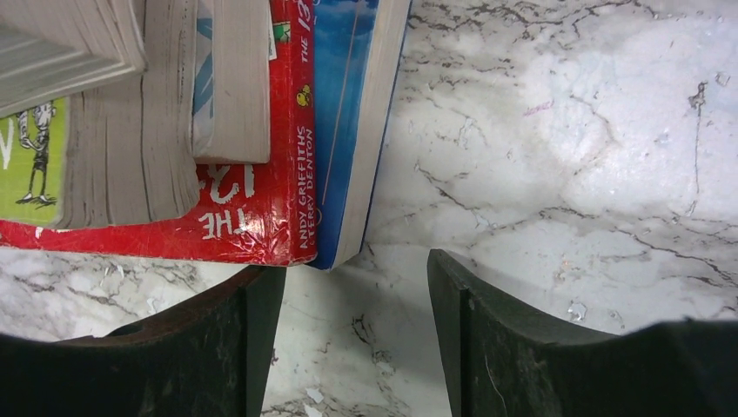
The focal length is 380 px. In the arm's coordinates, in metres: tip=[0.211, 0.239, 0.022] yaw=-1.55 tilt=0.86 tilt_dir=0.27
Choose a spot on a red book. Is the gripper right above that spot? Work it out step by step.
Red book: pixel (250, 223)
Where the gripper would land: (354, 257)
Gap right in the picture ≈ -0.020 m
Gap up in the picture ≈ 0.016 m
Picture right, in the arm's axes = (cos(yaw), sin(yaw)) = (cos(-1.55), sin(-1.55)) = (0.021, -1.000)
Picture up, in the arm's axes = (-sin(yaw), cos(yaw)) = (1.000, 0.021)
Move = gap right * picture right + gap up * picture up = -0.020 * (0.021, -1.000) + 0.016 * (1.000, 0.021) = (0.016, 0.020) m
Target = tip + move = (0.211, 0.239) + (0.016, 0.020) = (0.227, 0.259) m
Distance to move = sqrt(0.016^2 + 0.020^2) = 0.026 m
Lined up (within 0.02 m)? 0.026 >= 0.02, so no
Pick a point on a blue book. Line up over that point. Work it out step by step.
Blue book: pixel (357, 49)
Where the gripper would land: (354, 257)
Gap right in the picture ≈ 0.010 m
Gap up in the picture ≈ 0.071 m
Picture right, in the arm's axes = (cos(yaw), sin(yaw)) = (cos(-1.55), sin(-1.55)) = (0.021, -1.000)
Picture up, in the arm's axes = (-sin(yaw), cos(yaw)) = (1.000, 0.021)
Move = gap right * picture right + gap up * picture up = 0.010 * (0.021, -1.000) + 0.071 * (1.000, 0.021) = (0.071, -0.009) m
Target = tip + move = (0.211, 0.239) + (0.071, -0.009) = (0.282, 0.230) m
Distance to move = sqrt(0.071^2 + (-0.009)^2) = 0.072 m
Lined up before the move (within 0.02 m)? 0.072 >= 0.02, so no
